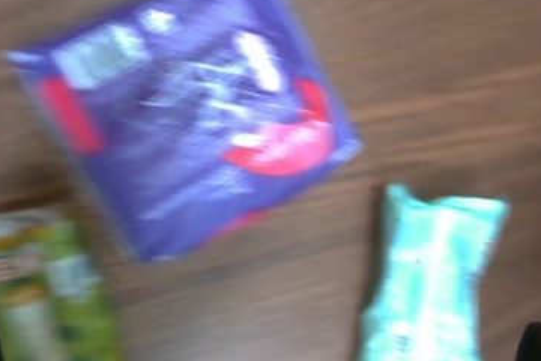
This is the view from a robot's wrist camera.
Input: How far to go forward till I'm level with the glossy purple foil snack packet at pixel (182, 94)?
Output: Around 15.0 cm forward.
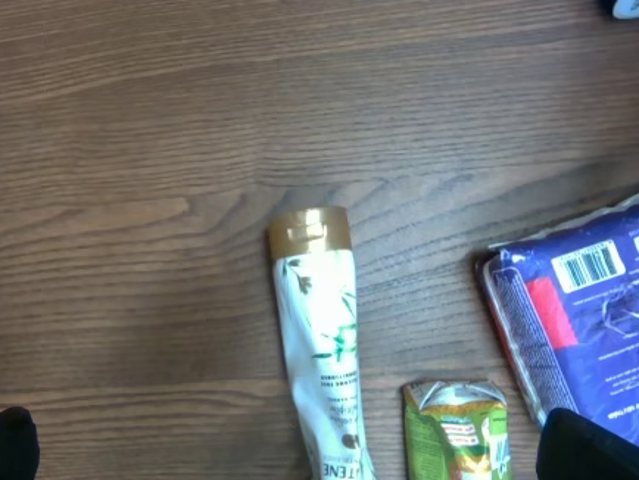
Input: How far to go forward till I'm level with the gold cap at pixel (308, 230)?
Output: Around 17.9 cm forward.
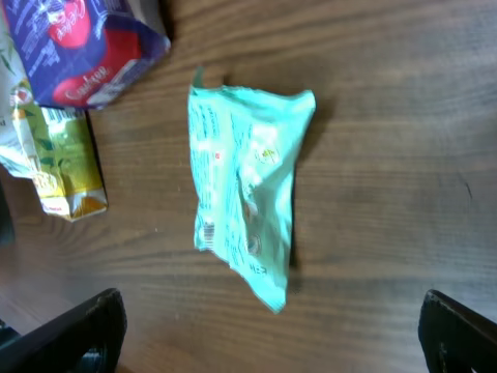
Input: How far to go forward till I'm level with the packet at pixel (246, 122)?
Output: Around 9.2 cm forward.
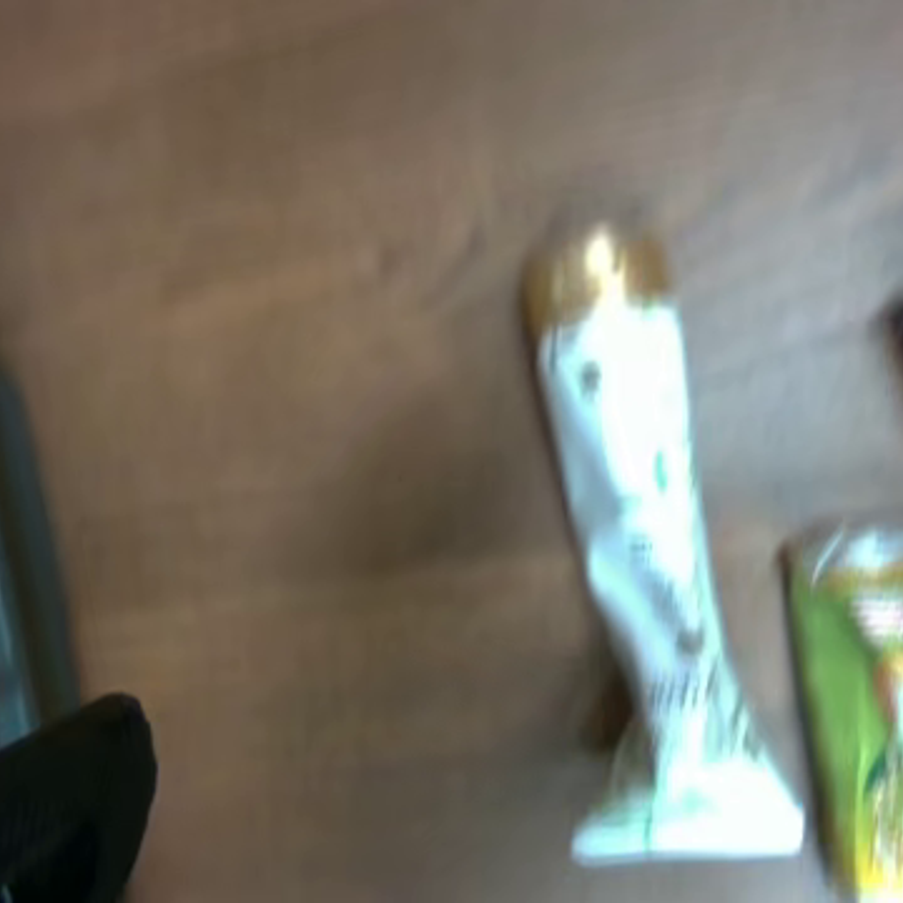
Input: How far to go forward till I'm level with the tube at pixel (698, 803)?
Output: Around 11.1 cm forward.
